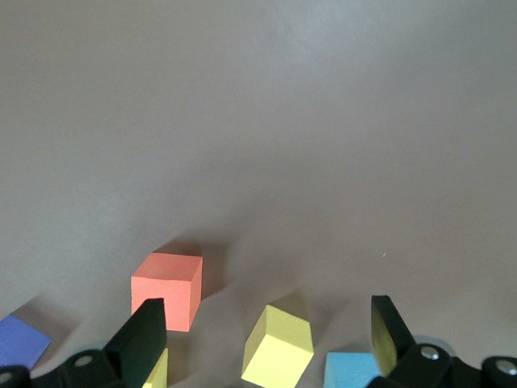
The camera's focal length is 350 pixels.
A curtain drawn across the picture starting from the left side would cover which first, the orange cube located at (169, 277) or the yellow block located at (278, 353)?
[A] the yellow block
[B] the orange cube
[B] the orange cube
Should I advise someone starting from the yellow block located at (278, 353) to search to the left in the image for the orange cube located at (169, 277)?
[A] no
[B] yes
[B] yes
